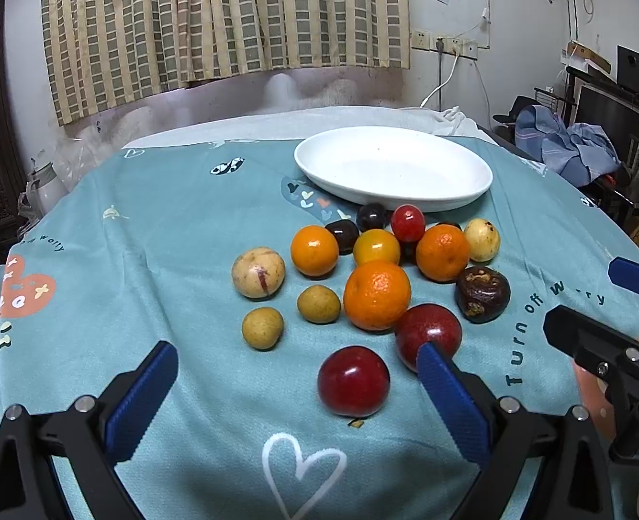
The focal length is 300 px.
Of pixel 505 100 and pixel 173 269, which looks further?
pixel 505 100

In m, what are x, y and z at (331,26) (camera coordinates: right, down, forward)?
(0.064, -0.854, 0.831)

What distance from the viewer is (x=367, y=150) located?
0.437 m

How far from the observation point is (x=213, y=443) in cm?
12.9

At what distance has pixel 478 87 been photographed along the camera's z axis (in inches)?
41.45

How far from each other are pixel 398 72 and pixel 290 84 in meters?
0.453

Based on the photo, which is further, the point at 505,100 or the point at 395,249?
the point at 505,100

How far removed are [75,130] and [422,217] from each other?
4.794 ft

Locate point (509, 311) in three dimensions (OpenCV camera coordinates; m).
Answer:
(0.149, 0.039, 0.193)

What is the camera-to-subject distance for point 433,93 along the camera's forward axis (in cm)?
102.3

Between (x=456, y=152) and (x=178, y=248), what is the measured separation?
39.8 centimetres

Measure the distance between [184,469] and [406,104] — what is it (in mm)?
1333

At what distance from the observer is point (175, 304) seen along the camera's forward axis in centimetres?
21.0

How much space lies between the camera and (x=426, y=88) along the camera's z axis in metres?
1.058

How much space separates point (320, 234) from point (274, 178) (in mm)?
169

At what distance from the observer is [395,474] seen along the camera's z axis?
0.116m

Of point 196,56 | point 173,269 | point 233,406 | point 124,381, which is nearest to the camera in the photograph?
point 124,381

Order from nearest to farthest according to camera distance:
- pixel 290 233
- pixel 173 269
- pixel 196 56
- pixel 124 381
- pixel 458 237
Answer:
pixel 124 381, pixel 458 237, pixel 173 269, pixel 290 233, pixel 196 56

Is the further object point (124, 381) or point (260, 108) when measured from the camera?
point (260, 108)

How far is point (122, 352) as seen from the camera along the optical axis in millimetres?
171

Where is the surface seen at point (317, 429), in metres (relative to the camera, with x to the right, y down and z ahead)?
(0.000, 0.091, 0.140)

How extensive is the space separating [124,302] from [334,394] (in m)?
0.186

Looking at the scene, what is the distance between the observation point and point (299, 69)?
0.971 m
